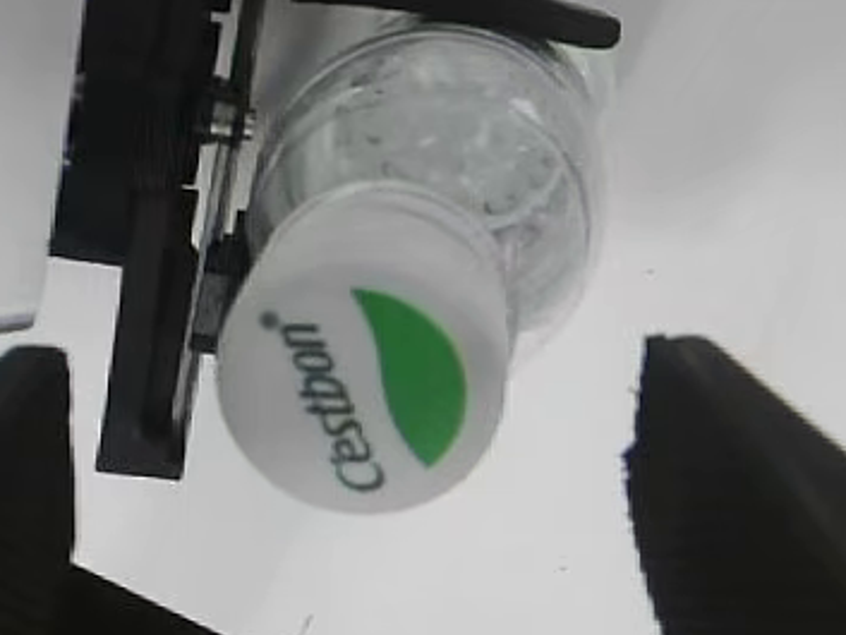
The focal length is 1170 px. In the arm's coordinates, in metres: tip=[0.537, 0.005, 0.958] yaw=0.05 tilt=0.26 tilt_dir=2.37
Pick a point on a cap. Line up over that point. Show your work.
Cap: pixel (367, 375)
Where the gripper would land: (365, 405)
Gap right in the image ≈ 0.000 m
Gap up in the image ≈ 0.003 m
Image right, in the arm's axes = (cos(yaw), sin(yaw)) = (cos(0.05), sin(0.05)) = (0.999, 0.050)
Image up, in the arm's axes = (-sin(yaw), cos(yaw)) = (-0.050, 0.999)
Move = gap right · image right + gap up · image up = 0.000 · (0.999, 0.050) + 0.003 · (-0.050, 0.999) = (0.000, 0.003) m
New position = tip + move = (0.537, 0.005) + (0.000, 0.003) = (0.537, 0.008) m
Distance to move = √(0.000² + 0.003²) = 0.003 m
Lined up before moving (within 0.02 m)? 0.003 < 0.02, so yes
